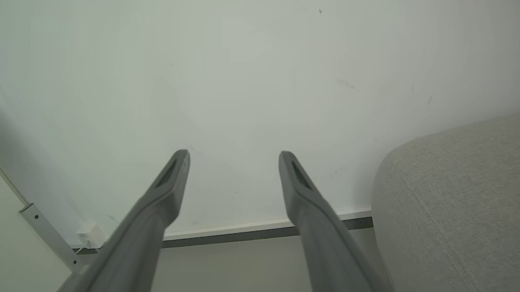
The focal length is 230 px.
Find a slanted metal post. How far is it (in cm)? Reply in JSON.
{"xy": [50, 236], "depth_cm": 78.6}
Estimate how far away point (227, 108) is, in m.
0.595
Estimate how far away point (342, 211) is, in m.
0.669
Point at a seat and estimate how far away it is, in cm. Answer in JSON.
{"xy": [461, 198], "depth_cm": 26.4}
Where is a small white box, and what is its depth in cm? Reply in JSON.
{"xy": [90, 236], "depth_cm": 91.3}
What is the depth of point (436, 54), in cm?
44.6
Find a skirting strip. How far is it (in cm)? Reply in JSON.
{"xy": [238, 229], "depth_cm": 77.7}
